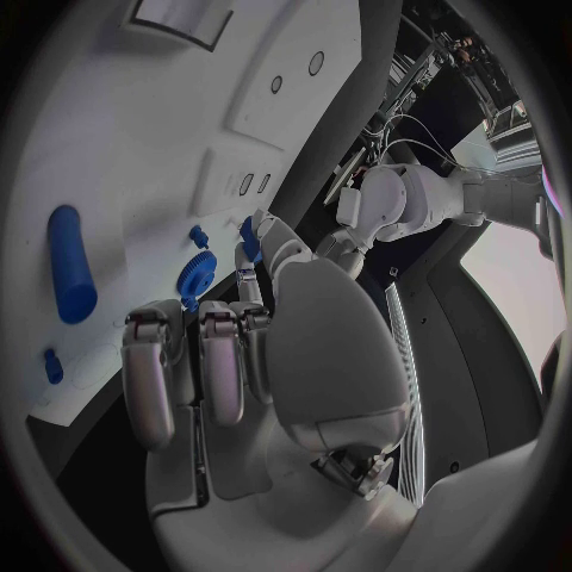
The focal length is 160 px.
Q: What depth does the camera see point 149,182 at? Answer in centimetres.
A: about 7.3 centimetres
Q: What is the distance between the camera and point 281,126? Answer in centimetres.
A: about 13.3 centimetres
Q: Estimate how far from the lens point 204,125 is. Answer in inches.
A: about 3.1 inches
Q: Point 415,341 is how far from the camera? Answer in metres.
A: about 1.629 metres
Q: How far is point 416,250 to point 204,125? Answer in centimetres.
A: about 358.3 centimetres
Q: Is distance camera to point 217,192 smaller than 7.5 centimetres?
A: no
